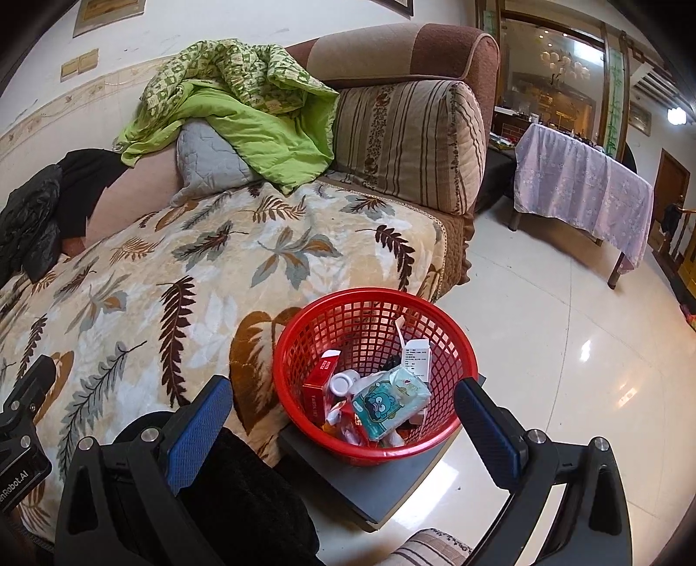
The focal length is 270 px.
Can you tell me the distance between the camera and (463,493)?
18.98 inches

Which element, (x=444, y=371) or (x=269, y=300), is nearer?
(x=444, y=371)

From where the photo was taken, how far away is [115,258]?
43.4cm

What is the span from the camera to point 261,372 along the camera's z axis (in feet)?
0.94

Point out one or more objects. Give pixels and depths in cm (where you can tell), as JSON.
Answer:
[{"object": "red box", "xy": [320, 388], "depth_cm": 28.2}, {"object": "red basket", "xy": [433, 431]}]

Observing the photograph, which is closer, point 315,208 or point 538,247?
point 315,208

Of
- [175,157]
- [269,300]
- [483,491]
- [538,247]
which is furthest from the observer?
[538,247]

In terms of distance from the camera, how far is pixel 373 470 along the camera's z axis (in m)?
0.33

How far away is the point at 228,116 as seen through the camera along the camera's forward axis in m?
0.62

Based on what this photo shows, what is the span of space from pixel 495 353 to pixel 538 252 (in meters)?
0.99

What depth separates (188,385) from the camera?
9.64 inches

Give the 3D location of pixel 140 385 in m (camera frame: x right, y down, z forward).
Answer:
(-0.230, 0.096, 0.227)

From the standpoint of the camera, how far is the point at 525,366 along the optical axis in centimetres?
73.7

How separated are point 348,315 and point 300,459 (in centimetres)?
22.9

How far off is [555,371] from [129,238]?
1377 millimetres

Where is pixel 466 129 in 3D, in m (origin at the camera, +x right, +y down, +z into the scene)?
(0.264, -0.364, 0.439)

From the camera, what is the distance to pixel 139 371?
0.24 m

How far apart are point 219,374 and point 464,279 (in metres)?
0.64
